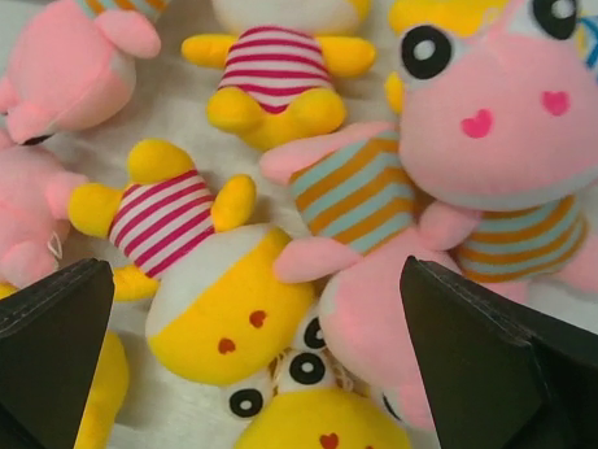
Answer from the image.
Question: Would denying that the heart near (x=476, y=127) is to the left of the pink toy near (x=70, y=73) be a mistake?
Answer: no

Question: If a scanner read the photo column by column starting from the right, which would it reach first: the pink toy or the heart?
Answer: the heart

